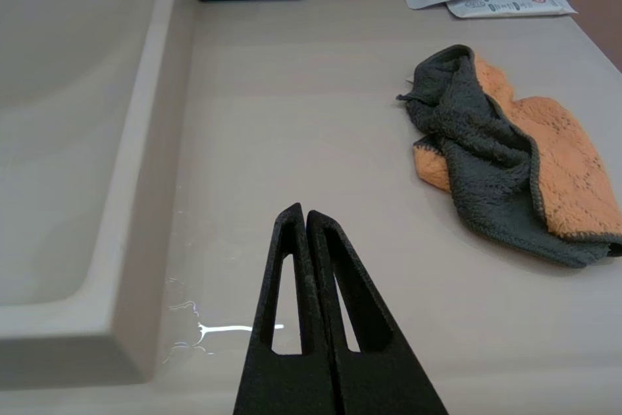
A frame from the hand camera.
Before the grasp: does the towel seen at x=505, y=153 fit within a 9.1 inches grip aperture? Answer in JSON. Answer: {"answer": true}
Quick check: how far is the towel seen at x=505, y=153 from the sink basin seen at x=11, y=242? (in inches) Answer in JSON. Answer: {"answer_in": 13.6}
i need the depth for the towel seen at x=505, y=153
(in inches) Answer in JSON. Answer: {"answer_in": 10.6}
